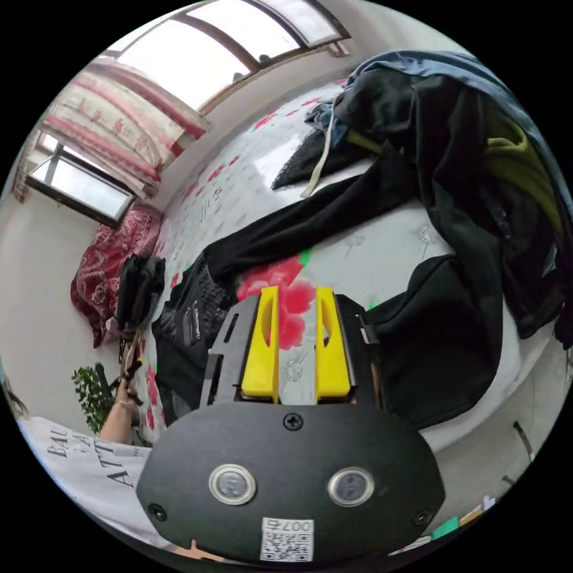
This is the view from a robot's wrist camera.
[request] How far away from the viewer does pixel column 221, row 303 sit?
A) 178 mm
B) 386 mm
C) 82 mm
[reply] B)
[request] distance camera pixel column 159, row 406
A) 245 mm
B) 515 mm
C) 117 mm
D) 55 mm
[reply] B)
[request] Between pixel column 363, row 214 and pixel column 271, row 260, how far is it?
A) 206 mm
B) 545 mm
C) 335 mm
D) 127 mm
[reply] A)
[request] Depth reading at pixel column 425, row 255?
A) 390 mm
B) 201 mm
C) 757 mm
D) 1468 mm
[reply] B)
